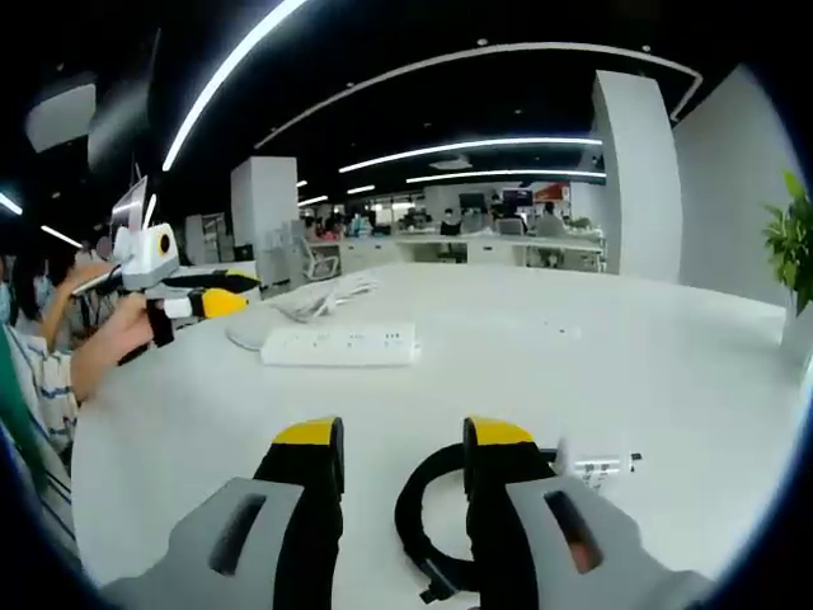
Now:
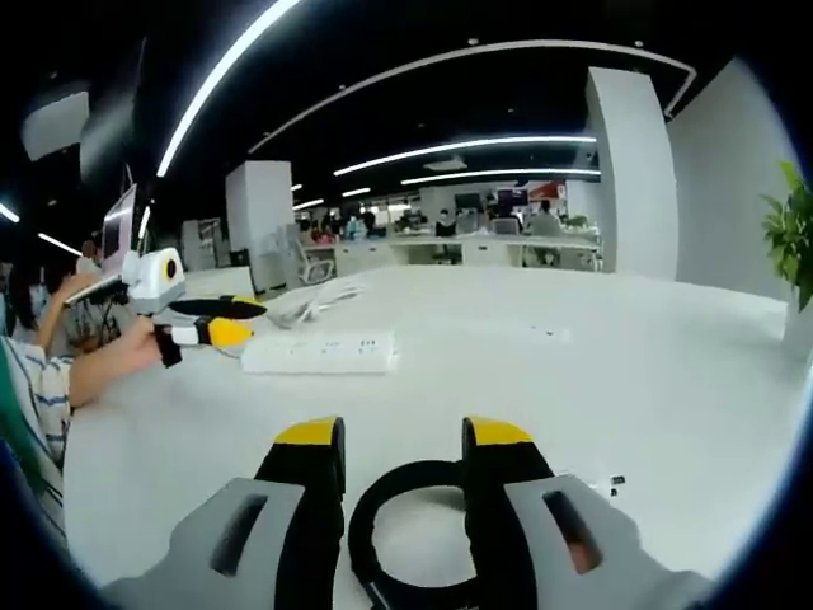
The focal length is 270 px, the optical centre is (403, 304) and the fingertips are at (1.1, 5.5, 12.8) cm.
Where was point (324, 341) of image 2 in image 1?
[347, 334]
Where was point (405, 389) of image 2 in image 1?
[428, 381]
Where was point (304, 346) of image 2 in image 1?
[327, 338]
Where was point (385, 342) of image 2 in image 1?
[408, 335]
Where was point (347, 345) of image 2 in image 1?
[371, 337]
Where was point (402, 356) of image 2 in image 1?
[422, 350]
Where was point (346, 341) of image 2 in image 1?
[370, 334]
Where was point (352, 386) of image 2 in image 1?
[375, 379]
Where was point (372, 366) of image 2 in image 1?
[396, 358]
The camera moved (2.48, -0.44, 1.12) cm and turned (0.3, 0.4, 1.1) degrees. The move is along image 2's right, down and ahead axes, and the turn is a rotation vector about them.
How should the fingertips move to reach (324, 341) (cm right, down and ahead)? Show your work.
Match in image 1: (347, 334)
Lens distortion: small
With the camera's turn undone = (347, 334) rotated by (-0.3, -0.4, -1.1) degrees = (346, 337)
Shift in x = 346 − 324 = 22 px
Pixels from centre = 346 − 403 = -57 px
Depth = (focal length × move right − pixels from centre × move ahead) / shift = (270 × 2.48 − (-57) × 1.12) / 22 = (669.6 − (-63.84)) / 22 = 733.44 / 22 = 33.3 cm
Right of the camera ≈ -10.2 cm
Down from the camera ≈ 4.8 cm
From the fingertips = (right, down, depth) − fingertips = (-10.2, 4.8, 33.3) − (1.1, 5.5, 12.8) = (-11.3, -0.7, 20.5) cm
Between the fingers? no
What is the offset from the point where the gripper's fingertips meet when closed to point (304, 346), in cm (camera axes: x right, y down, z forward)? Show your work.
Match in image 1: (327, 338)
Lens distortion: too large to triangulate
Estimated depth ≈ 31.7 cm
Right of the camera ≈ -12.4 cm
Down from the camera ≈ 5.3 cm
From the fingertips = (right, down, depth) − fingertips = (-12.4, 5.3, 31.7) − (1.1, 5.5, 12.8) = (-13.5, -0.2, 18.9) cm
Between the fingers? no
